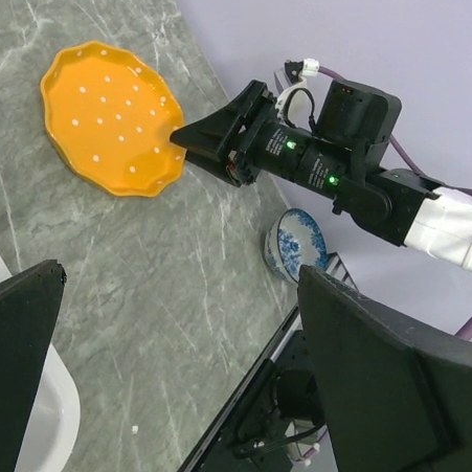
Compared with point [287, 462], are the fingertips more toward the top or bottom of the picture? top
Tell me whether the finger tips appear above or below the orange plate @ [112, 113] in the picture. below
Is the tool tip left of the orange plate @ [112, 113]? no
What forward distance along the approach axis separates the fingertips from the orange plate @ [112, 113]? about 33.6 cm
